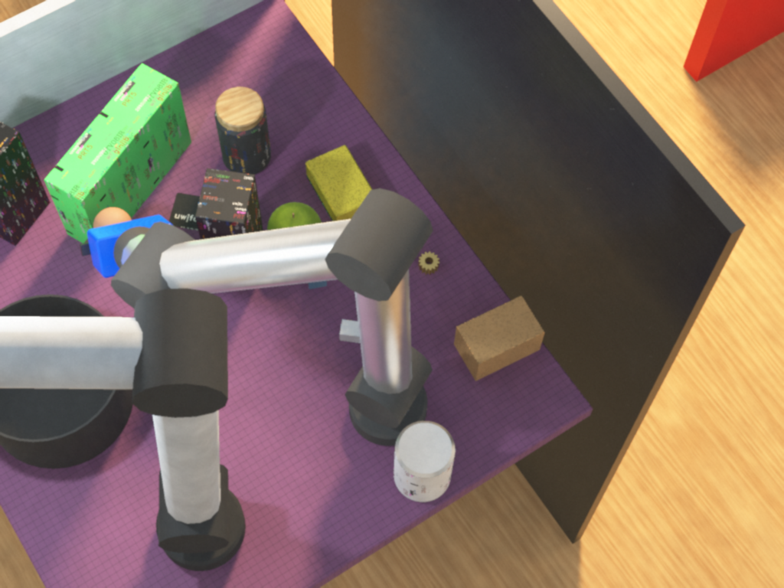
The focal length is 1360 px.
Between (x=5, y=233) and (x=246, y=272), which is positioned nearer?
(x=246, y=272)

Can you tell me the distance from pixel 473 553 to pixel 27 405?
1098mm

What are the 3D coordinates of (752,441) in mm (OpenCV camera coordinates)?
(722, 295, 2732)

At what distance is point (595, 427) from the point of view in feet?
7.149

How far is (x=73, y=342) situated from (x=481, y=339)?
0.711 meters

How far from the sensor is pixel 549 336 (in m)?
2.149

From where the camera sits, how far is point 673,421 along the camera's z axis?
2748 millimetres

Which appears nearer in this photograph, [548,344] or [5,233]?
[5,233]

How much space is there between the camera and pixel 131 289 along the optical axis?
1.524m

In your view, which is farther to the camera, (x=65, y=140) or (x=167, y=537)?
(x=65, y=140)

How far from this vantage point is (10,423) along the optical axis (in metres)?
1.795

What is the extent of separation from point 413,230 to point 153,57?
82.5 centimetres

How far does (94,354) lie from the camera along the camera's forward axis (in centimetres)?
120.4

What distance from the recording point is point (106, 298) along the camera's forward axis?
1.879 meters

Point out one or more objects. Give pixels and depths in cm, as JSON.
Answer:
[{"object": "box", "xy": [121, 152], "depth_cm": 180.2}, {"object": "sponge", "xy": [338, 183], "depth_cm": 191.8}]

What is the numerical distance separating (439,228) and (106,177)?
0.467 meters

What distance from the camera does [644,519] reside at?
8.728ft

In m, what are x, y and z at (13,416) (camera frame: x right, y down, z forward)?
(-0.500, 0.161, 1.800)
